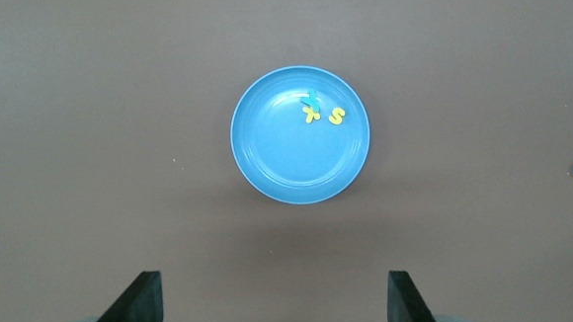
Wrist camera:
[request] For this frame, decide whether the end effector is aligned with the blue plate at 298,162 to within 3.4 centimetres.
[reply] yes
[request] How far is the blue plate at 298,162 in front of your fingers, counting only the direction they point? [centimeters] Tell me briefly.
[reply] 39.9 centimetres from the fingertips.
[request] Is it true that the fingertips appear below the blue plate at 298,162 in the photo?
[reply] Yes.
